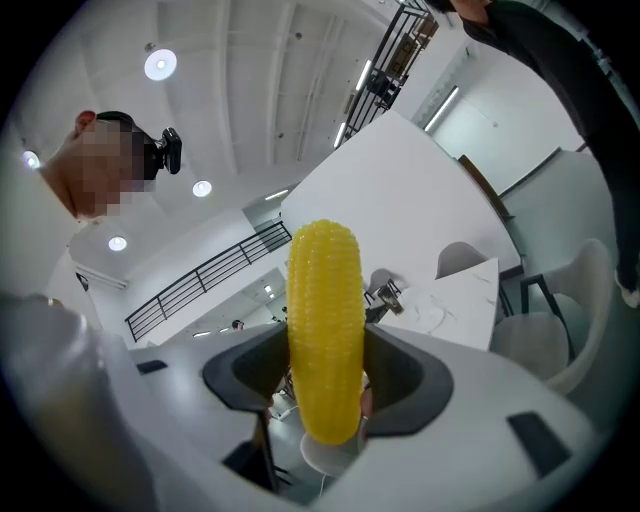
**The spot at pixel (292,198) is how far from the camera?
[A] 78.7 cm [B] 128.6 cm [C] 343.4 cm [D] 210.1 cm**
C

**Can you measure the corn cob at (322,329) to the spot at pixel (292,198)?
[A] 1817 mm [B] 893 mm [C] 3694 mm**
C

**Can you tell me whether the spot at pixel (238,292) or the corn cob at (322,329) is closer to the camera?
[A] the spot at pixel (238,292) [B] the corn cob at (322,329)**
B

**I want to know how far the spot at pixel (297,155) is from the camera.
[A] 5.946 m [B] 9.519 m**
A

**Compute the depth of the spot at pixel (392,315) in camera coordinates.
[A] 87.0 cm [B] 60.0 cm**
A

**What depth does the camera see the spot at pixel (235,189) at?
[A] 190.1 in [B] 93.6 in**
A

